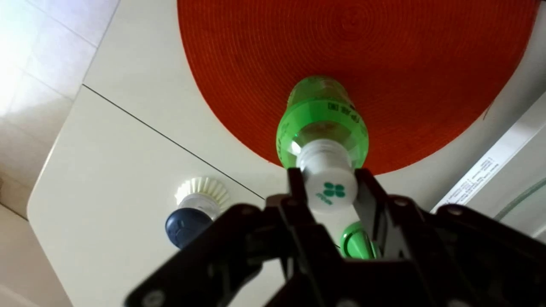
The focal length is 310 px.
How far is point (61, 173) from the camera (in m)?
0.420
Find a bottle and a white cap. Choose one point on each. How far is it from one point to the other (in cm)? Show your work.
Bottle: at (321, 131), depth ≈ 20.1 cm
White cap: at (323, 161), depth ≈ 16.9 cm
Offset across the image ≈ 1.9 cm
Depth offset = 20.1 - 16.9 = 3.2 cm
Straight-line distance = sqrt(offset across the image^2 + depth offset^2) = sqrt(1.9^2 + 3.2^2) = 3.7 cm
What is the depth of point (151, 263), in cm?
47.1
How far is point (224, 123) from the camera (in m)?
0.380
